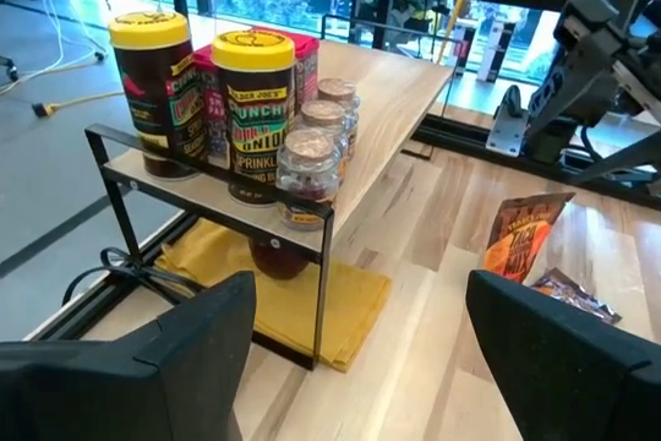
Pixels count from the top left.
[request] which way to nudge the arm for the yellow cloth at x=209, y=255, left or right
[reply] left
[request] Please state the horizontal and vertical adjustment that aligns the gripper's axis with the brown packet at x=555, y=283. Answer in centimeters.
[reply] right by 25.0, down by 15.4
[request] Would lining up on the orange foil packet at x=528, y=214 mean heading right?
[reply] yes
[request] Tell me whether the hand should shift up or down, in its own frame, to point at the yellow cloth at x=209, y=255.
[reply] down
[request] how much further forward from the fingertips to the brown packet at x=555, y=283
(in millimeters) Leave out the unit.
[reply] 291
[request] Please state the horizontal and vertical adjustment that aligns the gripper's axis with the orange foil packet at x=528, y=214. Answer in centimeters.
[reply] right by 19.1, down by 6.5
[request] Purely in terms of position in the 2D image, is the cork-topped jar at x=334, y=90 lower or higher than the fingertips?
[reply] higher
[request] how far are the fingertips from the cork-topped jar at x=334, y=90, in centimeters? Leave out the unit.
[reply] 22.7
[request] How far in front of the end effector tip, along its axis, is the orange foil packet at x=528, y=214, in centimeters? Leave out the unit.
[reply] 26.3
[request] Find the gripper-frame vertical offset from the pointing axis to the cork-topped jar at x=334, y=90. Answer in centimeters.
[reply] up by 4.9
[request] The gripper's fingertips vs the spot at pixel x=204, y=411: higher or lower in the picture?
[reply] higher
